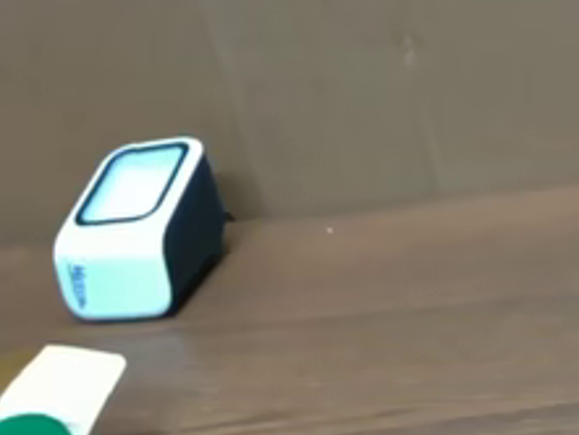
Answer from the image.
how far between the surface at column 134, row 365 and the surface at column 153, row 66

25.8 cm.

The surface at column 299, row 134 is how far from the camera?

67.1 cm.

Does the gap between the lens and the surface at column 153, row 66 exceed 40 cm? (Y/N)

Y.

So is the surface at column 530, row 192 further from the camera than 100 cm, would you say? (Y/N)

N.

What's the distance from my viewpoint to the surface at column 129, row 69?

70.0 cm.

